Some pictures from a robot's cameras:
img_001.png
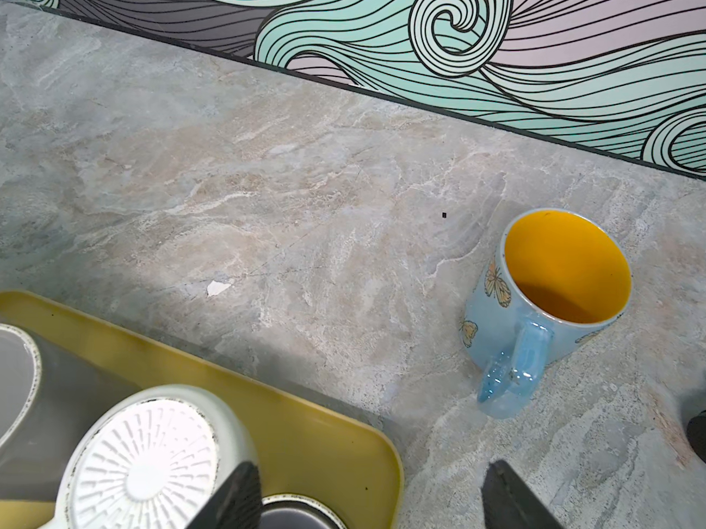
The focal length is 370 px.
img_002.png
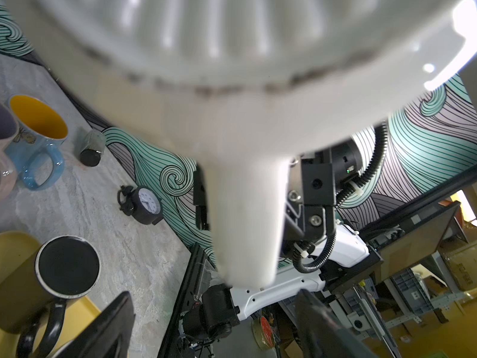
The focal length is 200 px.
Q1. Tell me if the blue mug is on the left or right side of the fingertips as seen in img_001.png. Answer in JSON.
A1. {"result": "right"}

